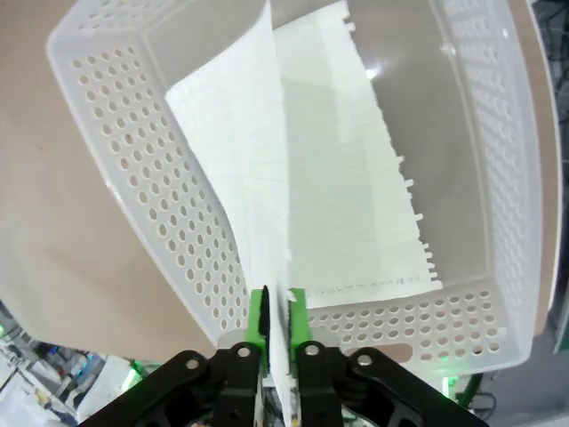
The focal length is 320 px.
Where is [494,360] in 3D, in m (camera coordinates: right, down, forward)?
(0.135, 0.090, 0.163)

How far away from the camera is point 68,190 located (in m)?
0.300

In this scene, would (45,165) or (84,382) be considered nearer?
(45,165)

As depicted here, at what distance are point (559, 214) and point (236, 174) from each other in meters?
0.241

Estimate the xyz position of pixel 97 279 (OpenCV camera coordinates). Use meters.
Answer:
(-0.249, 0.078, 0.373)

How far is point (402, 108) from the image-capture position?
173 millimetres

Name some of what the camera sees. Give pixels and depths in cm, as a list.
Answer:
- white basket (124,169): 17.4 cm
- paper sheet (234,150): 21.7 cm

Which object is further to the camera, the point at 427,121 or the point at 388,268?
the point at 388,268

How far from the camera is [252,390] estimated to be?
7.9 centimetres

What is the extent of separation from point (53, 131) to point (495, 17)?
364mm

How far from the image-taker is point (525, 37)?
4.97 inches

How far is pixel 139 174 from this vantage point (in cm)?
18.3

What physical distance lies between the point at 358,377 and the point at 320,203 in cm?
14.6

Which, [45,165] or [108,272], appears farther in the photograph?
[108,272]

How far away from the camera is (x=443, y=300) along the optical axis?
22.1 cm

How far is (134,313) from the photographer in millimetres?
385

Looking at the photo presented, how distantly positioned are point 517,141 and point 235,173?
0.178 metres

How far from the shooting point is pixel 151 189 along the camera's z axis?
19.1 centimetres
